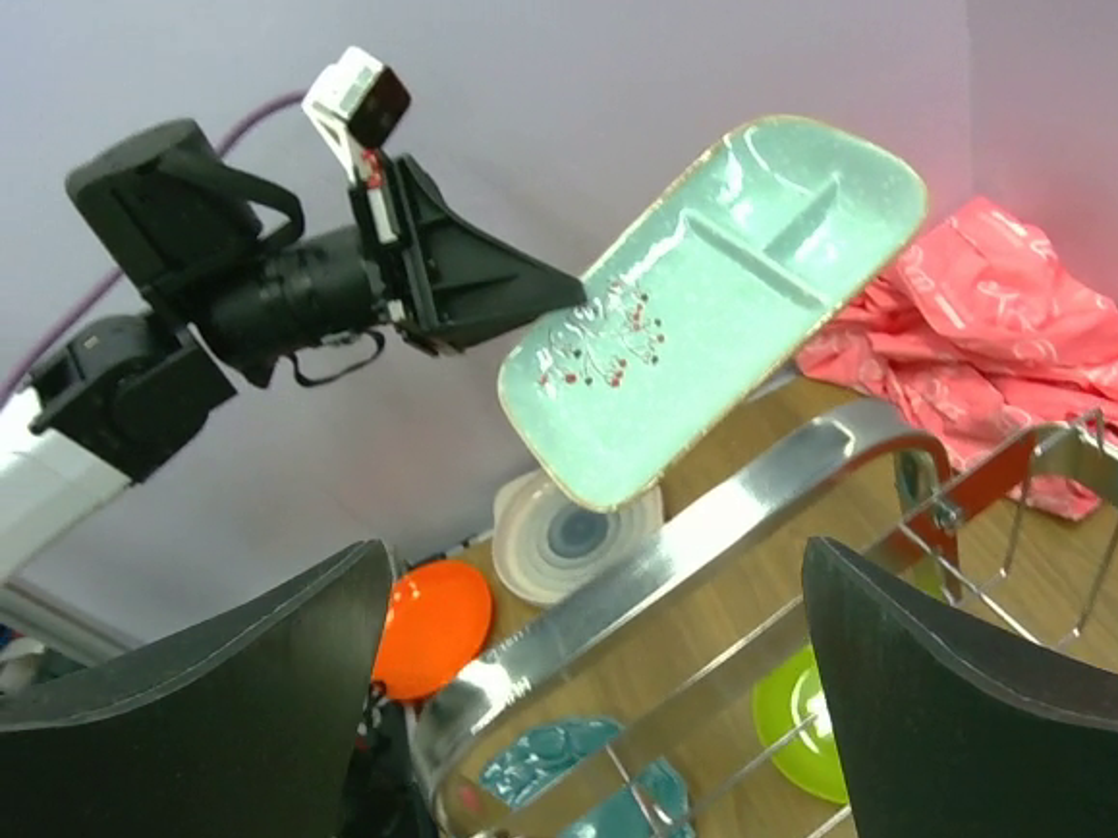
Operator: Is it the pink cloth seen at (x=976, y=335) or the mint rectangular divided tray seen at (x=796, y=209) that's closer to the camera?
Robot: The mint rectangular divided tray.
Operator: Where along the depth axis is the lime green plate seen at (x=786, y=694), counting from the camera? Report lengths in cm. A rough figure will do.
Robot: 60 cm.
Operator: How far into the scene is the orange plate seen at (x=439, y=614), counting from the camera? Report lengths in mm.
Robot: 773 mm.
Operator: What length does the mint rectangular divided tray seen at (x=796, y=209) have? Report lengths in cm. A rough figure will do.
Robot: 22 cm.
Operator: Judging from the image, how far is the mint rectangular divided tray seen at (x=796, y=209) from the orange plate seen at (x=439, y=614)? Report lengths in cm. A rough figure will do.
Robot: 56 cm.
